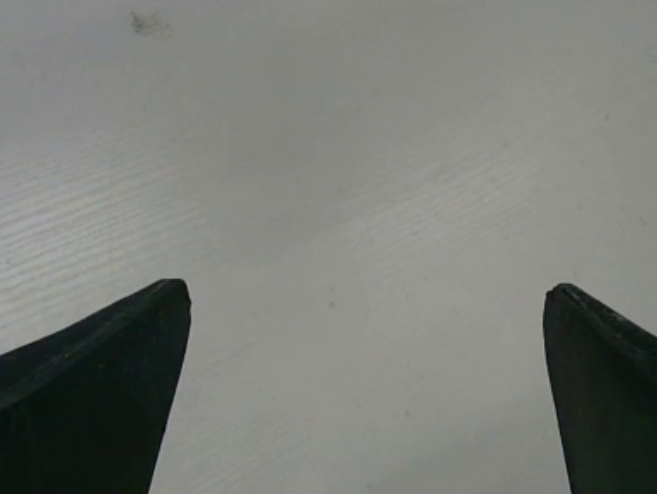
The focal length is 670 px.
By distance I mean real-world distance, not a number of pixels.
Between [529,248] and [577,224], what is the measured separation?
0.034m

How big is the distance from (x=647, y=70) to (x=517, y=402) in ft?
0.730

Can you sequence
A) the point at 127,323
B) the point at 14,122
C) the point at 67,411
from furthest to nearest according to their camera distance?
the point at 14,122 > the point at 127,323 > the point at 67,411

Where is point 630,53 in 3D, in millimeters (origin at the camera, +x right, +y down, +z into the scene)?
(190, -121, 400)

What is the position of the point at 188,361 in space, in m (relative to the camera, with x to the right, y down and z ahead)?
(-0.067, 0.055, 0.331)

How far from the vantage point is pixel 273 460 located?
12.97 inches

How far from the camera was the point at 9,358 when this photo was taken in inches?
4.04

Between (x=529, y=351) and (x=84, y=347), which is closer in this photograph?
(x=84, y=347)

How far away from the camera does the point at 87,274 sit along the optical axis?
0.330 m

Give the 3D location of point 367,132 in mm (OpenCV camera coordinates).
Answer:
(22, -63, 364)

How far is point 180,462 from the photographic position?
12.71 inches

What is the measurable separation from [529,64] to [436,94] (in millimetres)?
65

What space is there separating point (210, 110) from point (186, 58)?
31 millimetres

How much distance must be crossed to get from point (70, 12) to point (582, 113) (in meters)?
0.291

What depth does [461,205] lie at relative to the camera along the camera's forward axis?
0.366m

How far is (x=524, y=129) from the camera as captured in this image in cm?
38.0

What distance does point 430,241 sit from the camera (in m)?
0.360

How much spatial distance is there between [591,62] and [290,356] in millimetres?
252

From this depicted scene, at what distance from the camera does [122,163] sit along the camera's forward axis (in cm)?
34.1

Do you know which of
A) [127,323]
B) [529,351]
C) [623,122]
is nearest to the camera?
[127,323]

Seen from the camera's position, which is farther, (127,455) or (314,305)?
(314,305)

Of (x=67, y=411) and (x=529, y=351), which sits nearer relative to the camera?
(x=67, y=411)

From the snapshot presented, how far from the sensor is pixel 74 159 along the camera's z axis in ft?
1.109
